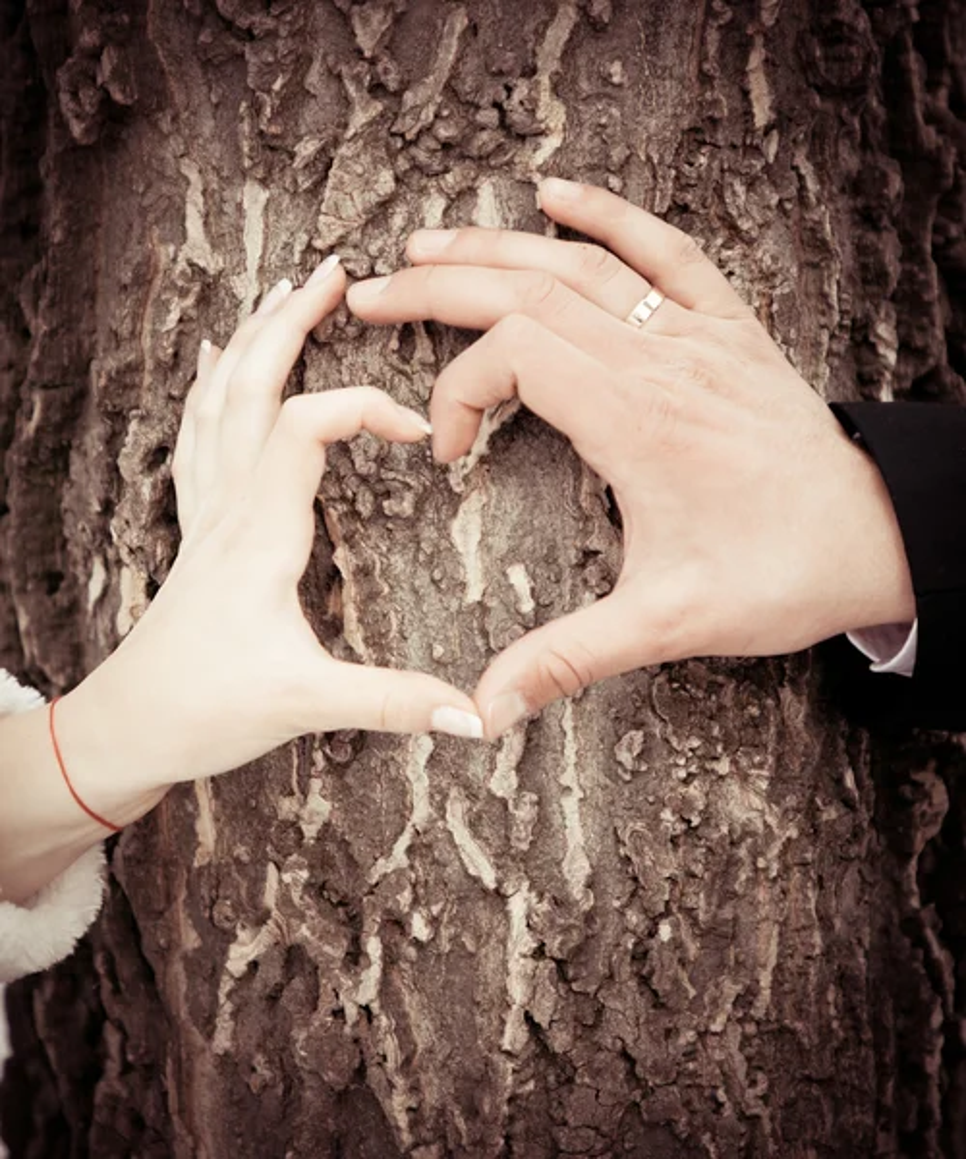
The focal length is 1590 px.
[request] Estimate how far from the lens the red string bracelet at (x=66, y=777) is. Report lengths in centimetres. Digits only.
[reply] 50.0
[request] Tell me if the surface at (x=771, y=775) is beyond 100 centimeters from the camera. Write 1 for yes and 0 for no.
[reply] 0
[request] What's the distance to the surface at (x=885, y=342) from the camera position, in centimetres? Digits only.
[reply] 55.5
